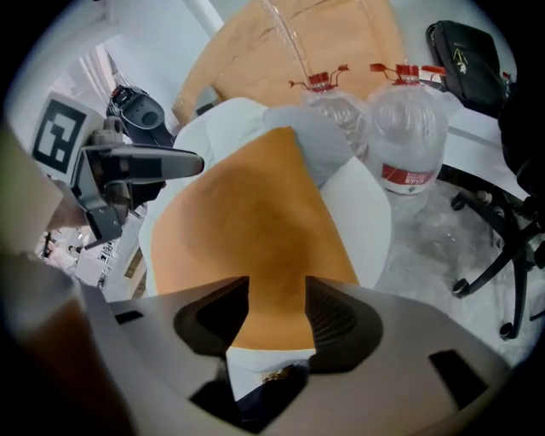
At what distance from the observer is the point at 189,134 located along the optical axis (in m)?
0.398

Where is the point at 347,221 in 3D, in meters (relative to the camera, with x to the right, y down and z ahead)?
(0.146, 0.012, 0.230)

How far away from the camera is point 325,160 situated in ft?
0.837

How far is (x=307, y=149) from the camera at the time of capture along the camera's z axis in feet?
0.849

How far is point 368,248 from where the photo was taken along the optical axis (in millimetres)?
199

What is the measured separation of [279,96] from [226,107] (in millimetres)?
389

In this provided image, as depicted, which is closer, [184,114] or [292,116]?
[292,116]

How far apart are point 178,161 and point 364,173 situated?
0.304 meters

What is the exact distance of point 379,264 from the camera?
0.607 feet

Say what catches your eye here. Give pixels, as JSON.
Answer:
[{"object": "cushion", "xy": [246, 221]}, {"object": "black bag", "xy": [467, 52]}]

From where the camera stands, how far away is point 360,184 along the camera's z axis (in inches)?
8.65

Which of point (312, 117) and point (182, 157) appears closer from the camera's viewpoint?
point (182, 157)

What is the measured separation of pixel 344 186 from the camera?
244mm

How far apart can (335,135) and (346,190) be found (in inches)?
4.87

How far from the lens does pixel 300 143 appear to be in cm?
26.2

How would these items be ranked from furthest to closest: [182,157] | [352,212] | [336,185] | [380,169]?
[380,169] > [336,185] > [352,212] > [182,157]

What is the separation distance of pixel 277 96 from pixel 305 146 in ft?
1.864

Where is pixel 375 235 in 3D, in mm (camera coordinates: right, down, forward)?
(183, 36, 194)
